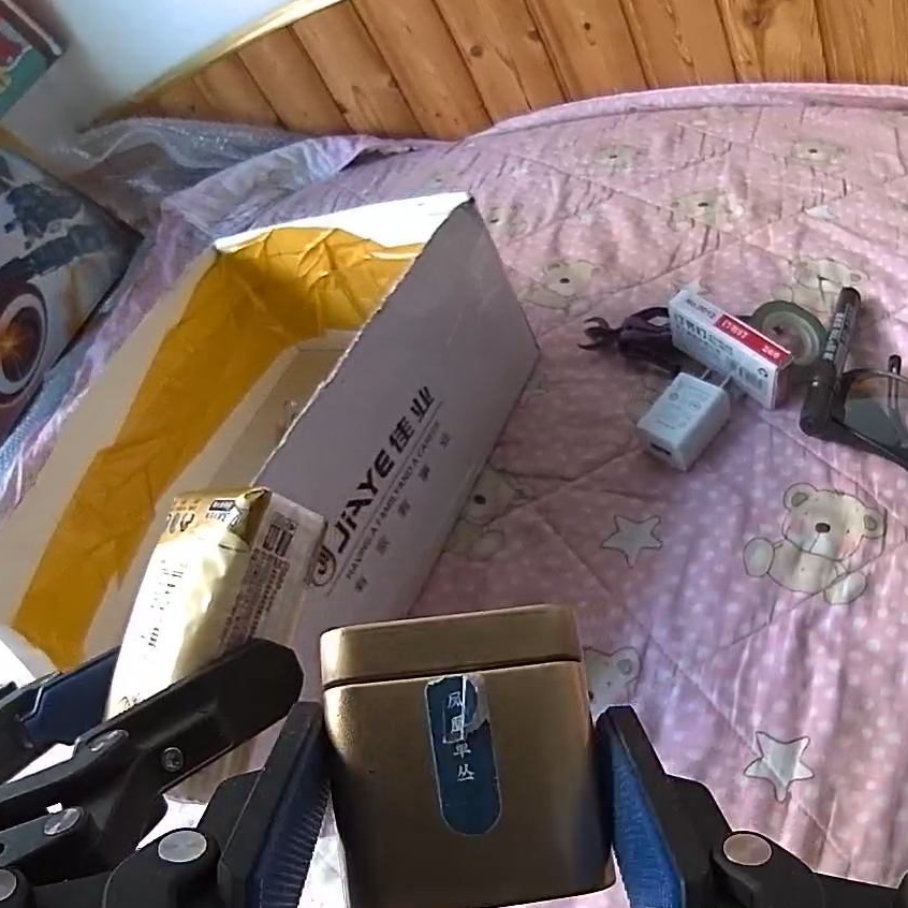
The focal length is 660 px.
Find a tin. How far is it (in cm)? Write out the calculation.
Location: (467, 772)
Edge pixels: (332, 778), (591, 746)
Size in the image = sqrt((591 - 332)**2 + (778 - 746)**2) = 261 px
Actual size ~ 4.4 cm
Depth = focal length * actual size / size in the image = 660 * 4.4 / 261 = 11.1 cm
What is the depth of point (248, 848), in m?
0.077
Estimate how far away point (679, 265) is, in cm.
39.4
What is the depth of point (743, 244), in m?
0.380
